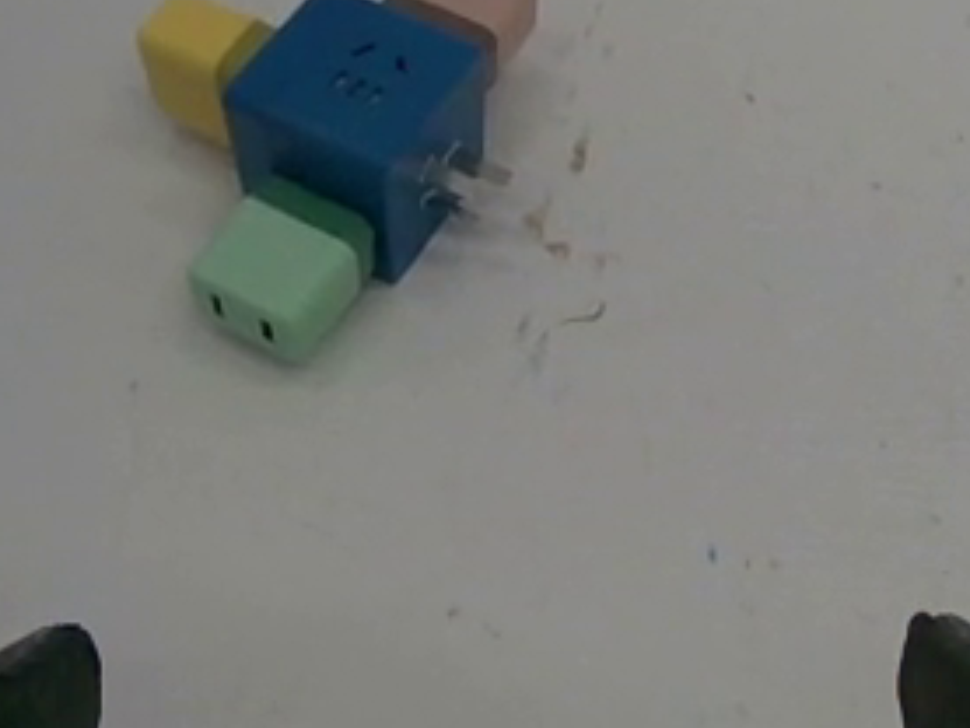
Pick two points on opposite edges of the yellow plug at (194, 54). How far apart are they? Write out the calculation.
Physical size: about 4.3 cm
Edge pixels: (173, 120), (213, 0)
Size in pixels = sqrt((213 - 173)^2 + (120 - 0)^2) = 126 px
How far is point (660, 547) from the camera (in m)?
0.403
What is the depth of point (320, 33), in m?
0.418
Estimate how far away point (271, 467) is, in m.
0.409
